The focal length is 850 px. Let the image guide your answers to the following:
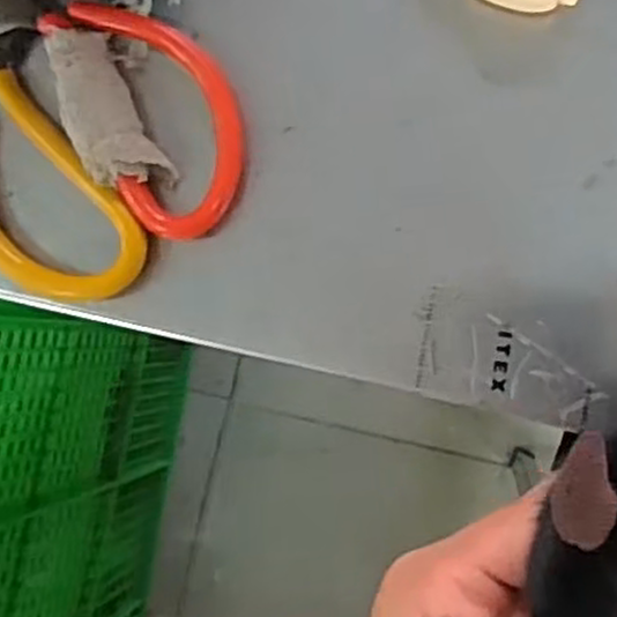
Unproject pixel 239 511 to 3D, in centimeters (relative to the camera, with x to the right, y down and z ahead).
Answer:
(-7.4, 23.1, 105.8)

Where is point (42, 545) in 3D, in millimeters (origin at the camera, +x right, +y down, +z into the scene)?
(-224, 199, 813)

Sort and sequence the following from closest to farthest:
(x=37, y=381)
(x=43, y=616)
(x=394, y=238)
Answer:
(x=394, y=238) < (x=37, y=381) < (x=43, y=616)

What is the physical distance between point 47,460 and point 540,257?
590 mm

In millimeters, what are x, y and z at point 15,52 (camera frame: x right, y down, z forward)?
(-116, -103, 347)

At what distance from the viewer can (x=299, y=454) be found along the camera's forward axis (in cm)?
105.9

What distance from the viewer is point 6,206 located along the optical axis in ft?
1.141

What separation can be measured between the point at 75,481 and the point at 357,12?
2.079ft

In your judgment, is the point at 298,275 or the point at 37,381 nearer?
the point at 298,275

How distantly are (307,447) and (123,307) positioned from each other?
2.441ft

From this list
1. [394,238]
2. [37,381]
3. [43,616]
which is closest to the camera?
[394,238]

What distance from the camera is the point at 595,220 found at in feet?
0.990

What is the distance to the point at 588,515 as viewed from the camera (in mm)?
186

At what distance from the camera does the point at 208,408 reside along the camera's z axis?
105.4 centimetres

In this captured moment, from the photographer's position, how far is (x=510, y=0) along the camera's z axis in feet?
0.969

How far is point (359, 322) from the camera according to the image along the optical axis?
1.033 ft

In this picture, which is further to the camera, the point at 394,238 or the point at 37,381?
the point at 37,381

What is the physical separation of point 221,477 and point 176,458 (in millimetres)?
58

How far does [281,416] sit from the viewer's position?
105.7 centimetres

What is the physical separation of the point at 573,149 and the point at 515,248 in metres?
0.044

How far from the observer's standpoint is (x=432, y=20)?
0.314 m

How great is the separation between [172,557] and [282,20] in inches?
33.05
